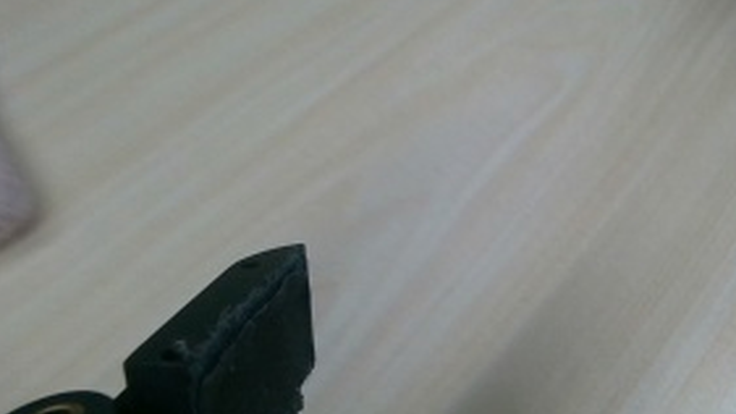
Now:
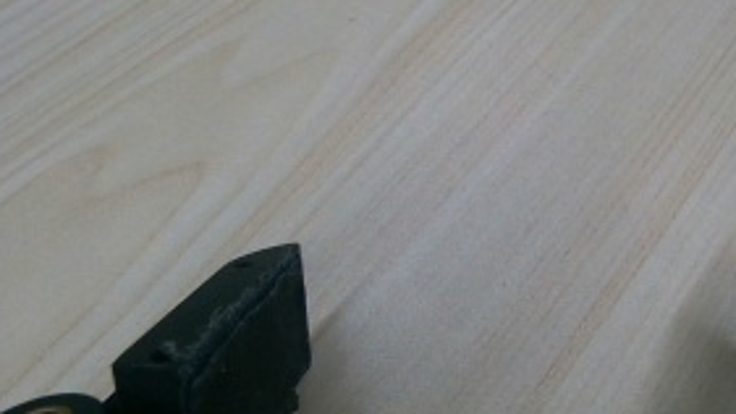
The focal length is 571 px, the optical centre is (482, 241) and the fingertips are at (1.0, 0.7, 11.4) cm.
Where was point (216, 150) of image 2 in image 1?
[345, 273]
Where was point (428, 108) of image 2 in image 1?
[495, 250]
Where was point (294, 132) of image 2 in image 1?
[400, 263]
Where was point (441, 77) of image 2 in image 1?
[504, 224]
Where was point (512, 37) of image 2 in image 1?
[555, 195]
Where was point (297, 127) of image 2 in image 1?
[402, 258]
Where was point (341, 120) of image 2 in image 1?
[433, 255]
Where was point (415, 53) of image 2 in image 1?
[485, 202]
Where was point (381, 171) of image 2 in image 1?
[462, 299]
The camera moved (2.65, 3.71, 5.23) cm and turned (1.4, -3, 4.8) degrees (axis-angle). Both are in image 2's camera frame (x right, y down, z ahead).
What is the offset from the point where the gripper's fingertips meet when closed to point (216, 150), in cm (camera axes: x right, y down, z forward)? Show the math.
Same point in image 1: (345, 273)
Lens distortion: small
Without the rotation = (345, 273) rotated by (-1.4, 3, -4.8) degrees = (380, 297)
Disparity in x = 380 - 216 = 164 px
Pixels from centre = 380 - 482 = -102 px
Depth = (focal length * move right - pixels from centre * move ahead) / disparity = (571 * 2.65 - (-102) * 5.23) / 164 = (1513.15 - (-533.46)) / 164 = 2046.61 / 164 = 12.5 cm
Right of the camera = (x - centre x) * depth / focal length = (216 - 482) * 12.5 / 571 = -5.8 cm
Down from the camera = (y - centre y) * depth / focal length = (150 - 241) * 12.5 / 571 = -2.0 cm
Offset = (right, down, depth) - fingertips = (-5.8, -2.0, 12.5) - (1.0, 0.7, 11.4) = (-6.8, -2.7, 1.1) cm
Between the fingers? no
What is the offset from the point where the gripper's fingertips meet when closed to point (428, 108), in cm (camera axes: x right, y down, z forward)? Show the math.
Same point in image 1: (495, 250)
Lens distortion: small
Without the rotation = (495, 250) rotated by (-1.4, 3, -4.8) degrees = (526, 262)
Disparity in y = 262 - 108 = 154 px
Pixels from centre = 262 - 241 = 21 px
Depth = (focal length * move down - pixels from centre * move ahead) / disparity = (571 * 3.71 - 21 * 5.23) / 154 = (2118.41 - 109.83) / 154 = 2008.58 / 154 = 13.0 cm
Right of the camera = (x - centre x) * depth / focal length = (428 - 482) * 13.0 / 571 = -1.2 cm
Down from the camera = (y - centre y) * depth / focal length = (108 - 241) * 13.0 / 571 = -3.0 cm
Offset = (right, down, depth) - fingertips = (-1.2, -3.0, 13.0) - (1.0, 0.7, 11.4) = (-2.2, -3.7, 1.6) cm
Between the fingers? no
